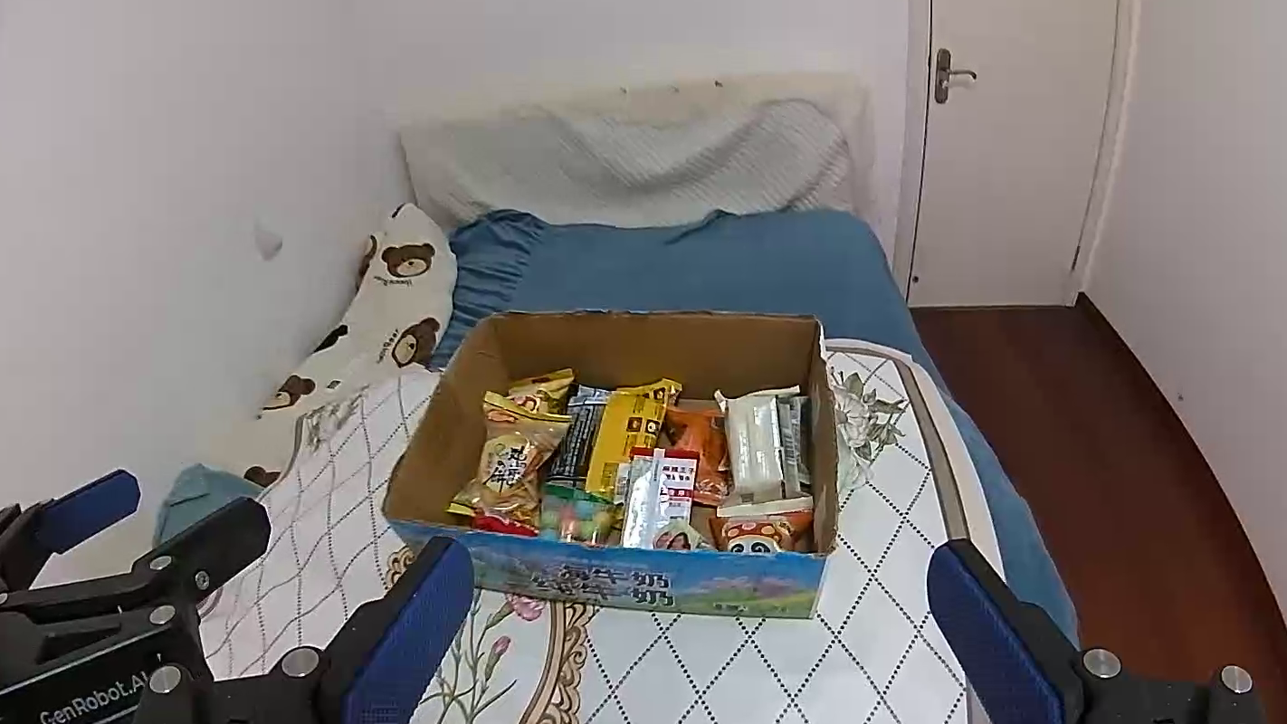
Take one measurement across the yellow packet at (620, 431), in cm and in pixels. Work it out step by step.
True size ≈ 5.5 cm
Edge pixels: (600, 422), (654, 447)
Size in the image = sqrt((654 - 600)^2 + (447 - 422)^2) = 60 px
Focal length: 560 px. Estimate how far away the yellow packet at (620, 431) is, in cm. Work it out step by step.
Depth = focal length * true size / size in the image = 560 * 5.5 / 60 = 51.3 cm
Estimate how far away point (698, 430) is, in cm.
49.5
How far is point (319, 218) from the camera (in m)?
1.219
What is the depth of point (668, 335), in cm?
52.3
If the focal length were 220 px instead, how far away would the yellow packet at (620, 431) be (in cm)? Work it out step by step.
Depth = focal length * true size / size in the image = 220 * 5.5 / 60 = 20.2 cm
